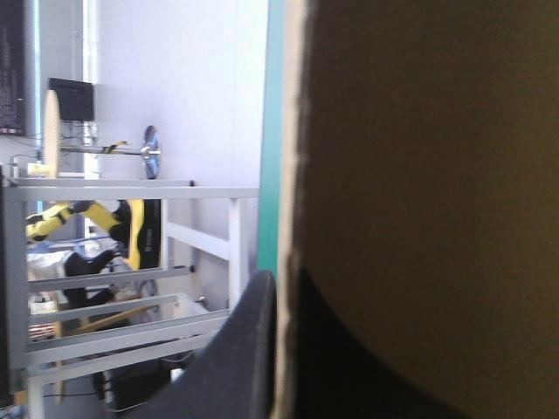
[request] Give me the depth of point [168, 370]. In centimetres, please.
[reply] About 210.0 centimetres.
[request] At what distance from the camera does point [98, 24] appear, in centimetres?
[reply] About 480.2 centimetres.
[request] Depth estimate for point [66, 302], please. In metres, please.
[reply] About 2.848 metres.
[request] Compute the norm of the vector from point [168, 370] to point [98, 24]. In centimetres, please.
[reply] About 407.6 centimetres.
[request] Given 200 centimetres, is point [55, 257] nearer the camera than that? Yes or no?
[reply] No.
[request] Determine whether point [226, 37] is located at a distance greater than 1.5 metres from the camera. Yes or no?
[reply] Yes.
